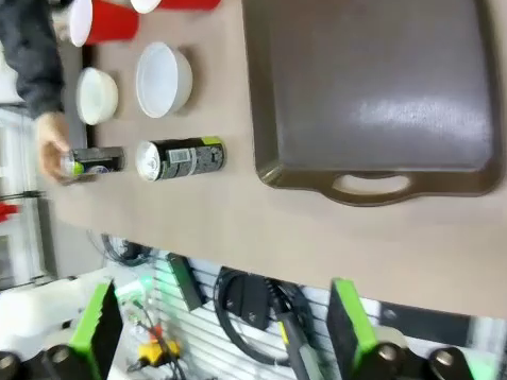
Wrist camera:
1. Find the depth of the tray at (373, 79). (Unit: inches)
around 14.3in
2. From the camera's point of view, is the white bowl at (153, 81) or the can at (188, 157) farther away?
the white bowl
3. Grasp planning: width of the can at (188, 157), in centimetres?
around 4.6cm
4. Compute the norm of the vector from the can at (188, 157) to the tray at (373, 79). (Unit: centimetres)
around 24.6cm
